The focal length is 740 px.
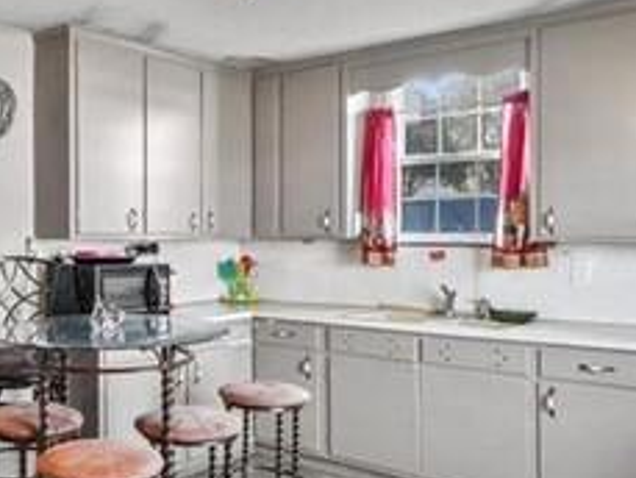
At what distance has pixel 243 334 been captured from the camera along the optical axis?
458 cm

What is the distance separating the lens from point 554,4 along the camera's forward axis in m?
3.96

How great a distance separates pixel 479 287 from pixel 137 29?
241 centimetres

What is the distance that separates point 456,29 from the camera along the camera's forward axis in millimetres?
4321

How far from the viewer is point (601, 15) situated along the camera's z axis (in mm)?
3978

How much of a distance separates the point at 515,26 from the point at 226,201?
192 cm

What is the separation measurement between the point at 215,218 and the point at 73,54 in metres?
1.48

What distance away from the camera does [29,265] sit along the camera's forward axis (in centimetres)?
373

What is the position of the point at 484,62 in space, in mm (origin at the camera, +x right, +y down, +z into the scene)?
(805, -933, 4291)

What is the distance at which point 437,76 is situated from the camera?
14.6ft

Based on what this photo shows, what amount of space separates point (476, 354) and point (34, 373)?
217 centimetres

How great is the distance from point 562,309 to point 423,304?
29.0 inches

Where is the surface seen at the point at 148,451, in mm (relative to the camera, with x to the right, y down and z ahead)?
(-579, 716, 2431)

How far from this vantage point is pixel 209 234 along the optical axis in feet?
15.6

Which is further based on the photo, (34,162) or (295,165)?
(295,165)

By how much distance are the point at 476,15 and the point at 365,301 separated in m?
1.81

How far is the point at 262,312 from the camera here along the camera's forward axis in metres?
4.68

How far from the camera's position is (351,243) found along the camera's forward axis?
4.99 metres

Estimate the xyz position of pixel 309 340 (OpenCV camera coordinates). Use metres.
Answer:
(-0.10, 0.59, 4.44)

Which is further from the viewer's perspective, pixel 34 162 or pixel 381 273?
pixel 381 273
